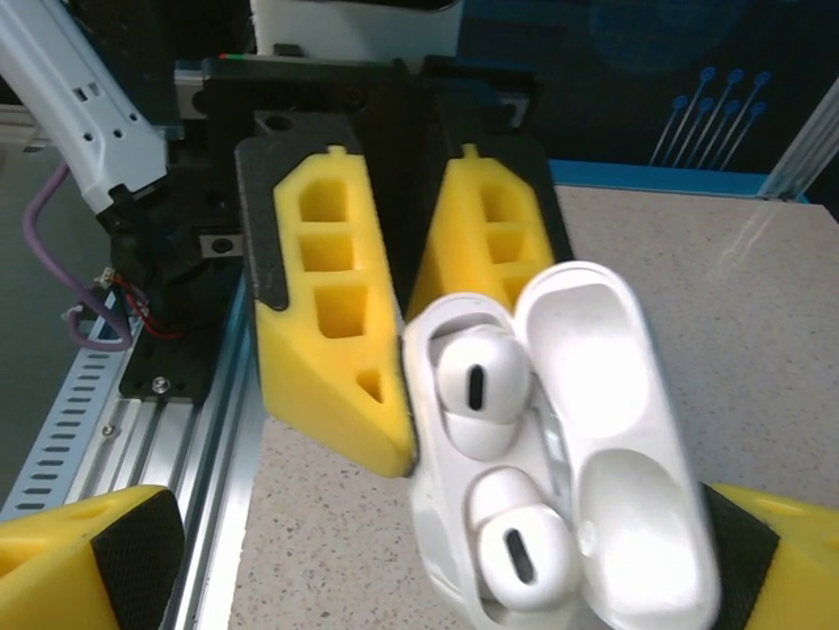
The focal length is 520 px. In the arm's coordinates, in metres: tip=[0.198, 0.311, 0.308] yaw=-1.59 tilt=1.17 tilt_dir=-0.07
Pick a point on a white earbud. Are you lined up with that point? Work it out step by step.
White earbud: at (481, 366)
Spot straight below the gripper: (429, 511)
Gap right in the image ≈ 0.005 m
Gap up in the image ≈ 0.013 m
Image right, in the arm's axes = (cos(yaw), sin(yaw)) = (cos(-1.59), sin(-1.59)) = (-0.019, -1.000)
Image up, in the arm's axes = (-sin(yaw), cos(yaw)) = (1.000, -0.019)
Move = gap right × image right + gap up × image up = 0.005 × (-0.019, -1.000) + 0.013 × (1.000, -0.019) = (0.013, -0.005) m
New position = tip + move = (0.198, 0.311) + (0.013, -0.005) = (0.211, 0.306) m
Length of the move = √(0.013² + (-0.005)²) = 0.014 m
Lined up (within 0.02 m)? 0.014 < 0.02, so yes
